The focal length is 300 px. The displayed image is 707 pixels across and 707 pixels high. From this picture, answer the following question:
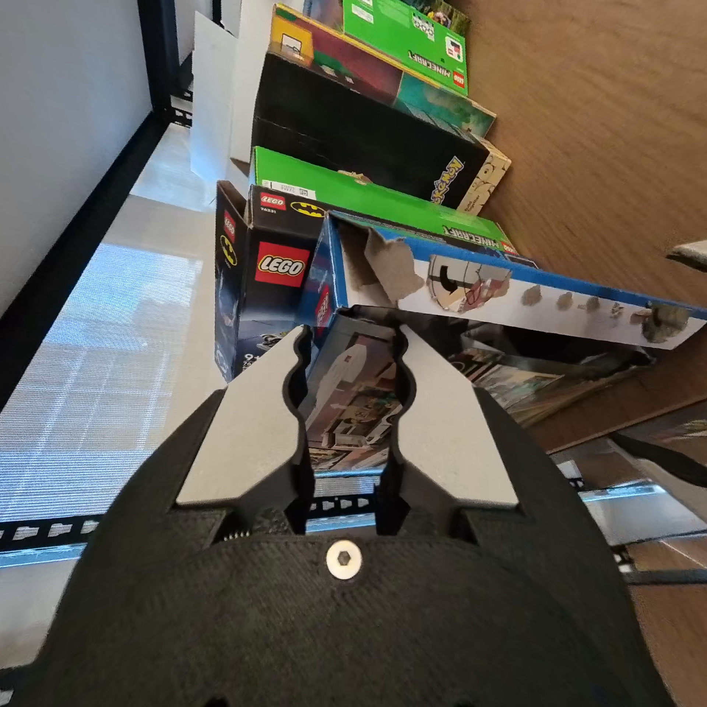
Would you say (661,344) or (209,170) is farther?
(209,170)

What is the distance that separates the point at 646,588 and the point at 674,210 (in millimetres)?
247

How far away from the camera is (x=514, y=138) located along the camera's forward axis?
32.9cm

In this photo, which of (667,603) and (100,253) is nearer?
(667,603)

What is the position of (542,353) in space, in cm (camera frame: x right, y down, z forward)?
(9.9, 0.0, 15.6)

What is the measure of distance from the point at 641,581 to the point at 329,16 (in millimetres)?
657

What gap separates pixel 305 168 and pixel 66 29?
2.228 ft

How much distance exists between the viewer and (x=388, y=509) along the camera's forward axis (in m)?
0.422

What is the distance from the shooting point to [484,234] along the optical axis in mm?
292

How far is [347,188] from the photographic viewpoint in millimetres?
244

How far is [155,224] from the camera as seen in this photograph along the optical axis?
683 mm

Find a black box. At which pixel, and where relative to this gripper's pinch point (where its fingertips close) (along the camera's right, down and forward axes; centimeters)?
(363, 137), offset (1.1, -19.8, 13.9)

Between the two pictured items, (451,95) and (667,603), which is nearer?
(667,603)

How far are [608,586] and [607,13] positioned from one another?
0.419 m

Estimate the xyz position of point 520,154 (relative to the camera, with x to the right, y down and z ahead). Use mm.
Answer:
(180, -215, 321)

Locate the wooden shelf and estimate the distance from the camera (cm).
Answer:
[593,134], 25.1 cm

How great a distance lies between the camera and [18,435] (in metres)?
0.385

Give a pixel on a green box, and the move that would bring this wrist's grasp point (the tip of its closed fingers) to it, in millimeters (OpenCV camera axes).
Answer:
(344, 191), offset (-7, -116, 86)

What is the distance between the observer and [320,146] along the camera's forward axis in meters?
0.294

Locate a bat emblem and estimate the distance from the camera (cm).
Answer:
[229,251], 18.9 cm

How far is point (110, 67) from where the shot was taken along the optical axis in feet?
2.207
